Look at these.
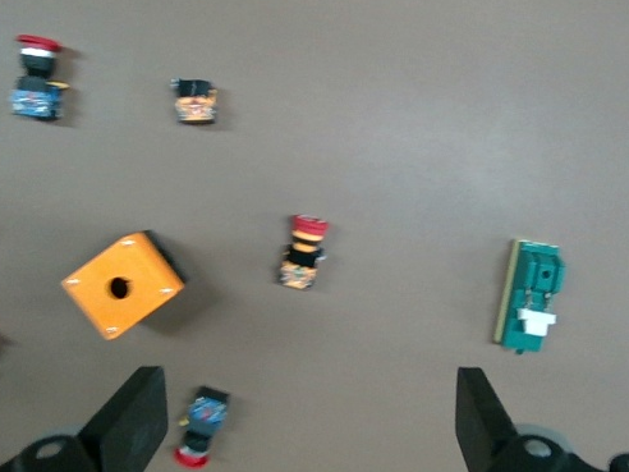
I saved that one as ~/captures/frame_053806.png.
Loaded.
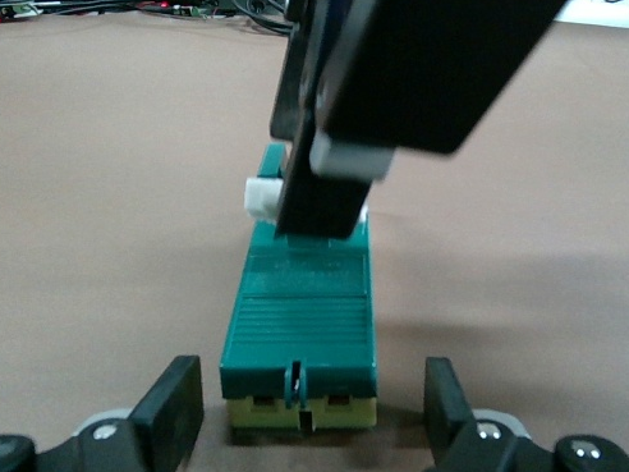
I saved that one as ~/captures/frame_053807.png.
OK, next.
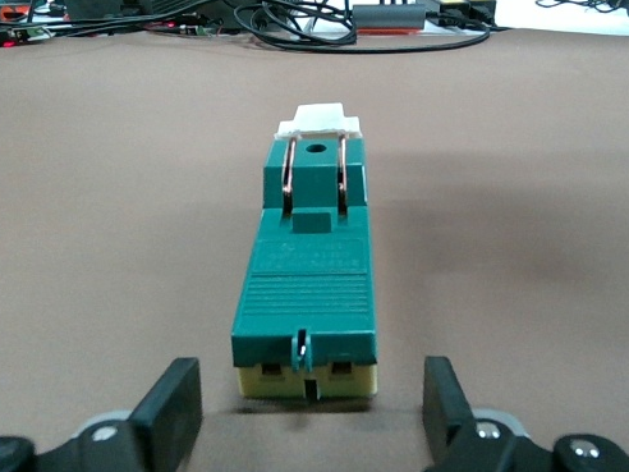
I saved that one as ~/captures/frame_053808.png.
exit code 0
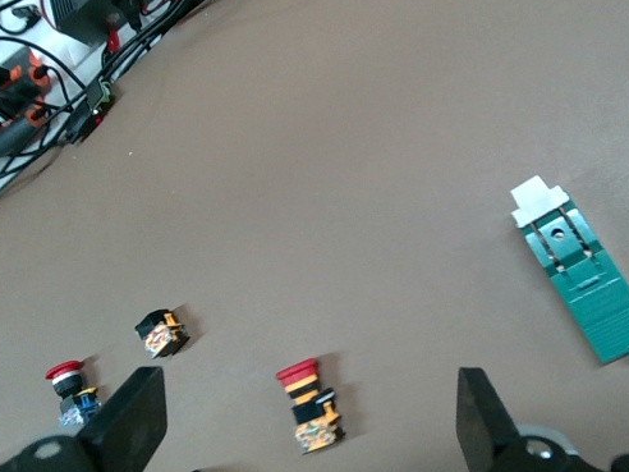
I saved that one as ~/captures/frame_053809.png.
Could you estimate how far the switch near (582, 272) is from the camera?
About 33.4 cm
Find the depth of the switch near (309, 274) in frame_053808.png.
About 16.7 cm
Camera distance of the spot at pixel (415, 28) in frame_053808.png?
About 60.9 cm
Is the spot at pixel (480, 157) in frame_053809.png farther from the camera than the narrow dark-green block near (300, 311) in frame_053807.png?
Yes
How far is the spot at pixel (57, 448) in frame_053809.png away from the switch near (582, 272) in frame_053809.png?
About 33.0 cm
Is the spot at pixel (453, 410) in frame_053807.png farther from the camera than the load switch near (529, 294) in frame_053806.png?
No
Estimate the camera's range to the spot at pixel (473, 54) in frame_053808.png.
About 49.8 cm
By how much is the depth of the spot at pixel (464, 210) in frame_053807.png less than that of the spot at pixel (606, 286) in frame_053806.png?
30.9 cm
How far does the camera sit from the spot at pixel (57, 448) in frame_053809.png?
About 11.0 cm
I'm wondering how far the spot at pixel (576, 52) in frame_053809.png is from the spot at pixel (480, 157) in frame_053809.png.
About 11.3 cm
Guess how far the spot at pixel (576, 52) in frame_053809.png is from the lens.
About 37.4 cm
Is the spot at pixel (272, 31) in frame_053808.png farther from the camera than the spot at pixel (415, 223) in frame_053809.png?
Yes
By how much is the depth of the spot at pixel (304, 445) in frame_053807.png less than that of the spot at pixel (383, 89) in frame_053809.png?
30.9 cm
